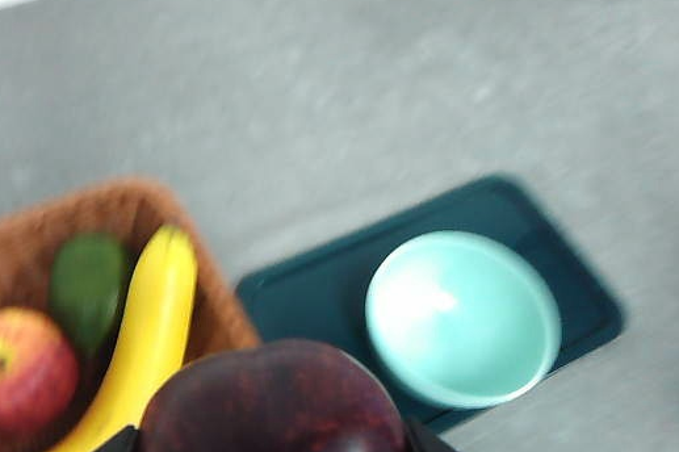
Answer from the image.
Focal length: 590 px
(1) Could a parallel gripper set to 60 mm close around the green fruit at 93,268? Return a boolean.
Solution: true
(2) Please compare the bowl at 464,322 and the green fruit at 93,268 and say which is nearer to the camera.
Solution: It's the green fruit.
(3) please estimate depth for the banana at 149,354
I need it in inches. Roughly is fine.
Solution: Approximately 14 in.
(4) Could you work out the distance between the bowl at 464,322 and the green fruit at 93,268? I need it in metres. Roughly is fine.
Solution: My estimate is 0.26 m.
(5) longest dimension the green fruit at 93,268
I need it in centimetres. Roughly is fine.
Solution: 7 cm.
